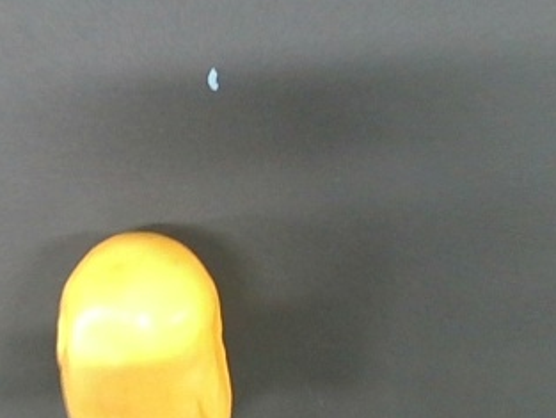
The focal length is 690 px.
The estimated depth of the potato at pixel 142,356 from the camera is 0.197 m.
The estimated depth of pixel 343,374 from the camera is 0.287 m.
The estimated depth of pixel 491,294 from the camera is 0.287 m.
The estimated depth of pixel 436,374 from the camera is 0.294 m.
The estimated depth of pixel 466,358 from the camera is 0.294 m.
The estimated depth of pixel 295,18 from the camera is 0.242 m.
